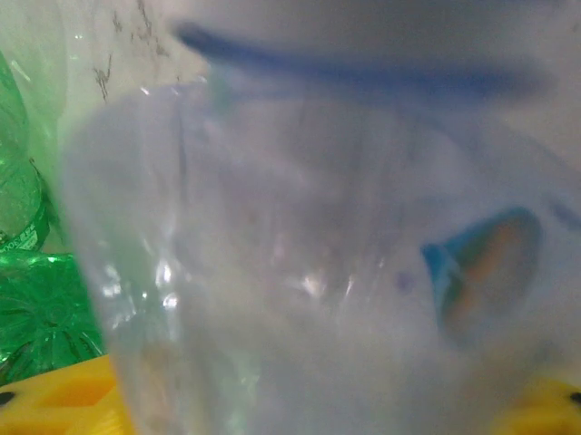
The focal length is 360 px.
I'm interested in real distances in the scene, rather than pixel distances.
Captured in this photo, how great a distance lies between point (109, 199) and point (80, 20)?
0.056 m

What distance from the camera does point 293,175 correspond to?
0.252 feet

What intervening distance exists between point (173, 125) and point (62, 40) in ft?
0.155

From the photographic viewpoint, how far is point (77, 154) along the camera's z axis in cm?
12.7

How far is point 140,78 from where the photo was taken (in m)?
0.093

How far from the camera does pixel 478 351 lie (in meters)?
0.075

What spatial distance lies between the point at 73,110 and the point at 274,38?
84 millimetres

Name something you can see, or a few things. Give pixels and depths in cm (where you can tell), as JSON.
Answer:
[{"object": "clear bottle", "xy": [309, 272]}, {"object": "green bottle", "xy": [27, 299], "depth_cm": 12.2}]

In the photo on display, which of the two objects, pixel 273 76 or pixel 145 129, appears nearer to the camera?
pixel 273 76

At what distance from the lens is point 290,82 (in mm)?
71

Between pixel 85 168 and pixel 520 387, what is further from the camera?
pixel 85 168

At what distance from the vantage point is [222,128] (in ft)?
0.274

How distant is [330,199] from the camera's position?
76 mm

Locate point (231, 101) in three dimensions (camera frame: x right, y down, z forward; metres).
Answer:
(-0.013, -0.027, 0.080)

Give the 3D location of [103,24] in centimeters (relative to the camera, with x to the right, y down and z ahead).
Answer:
(-4.8, -5.0, 9.1)

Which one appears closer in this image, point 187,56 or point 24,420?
point 24,420

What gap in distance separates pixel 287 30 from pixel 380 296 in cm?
5.9

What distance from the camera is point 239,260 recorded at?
0.098m
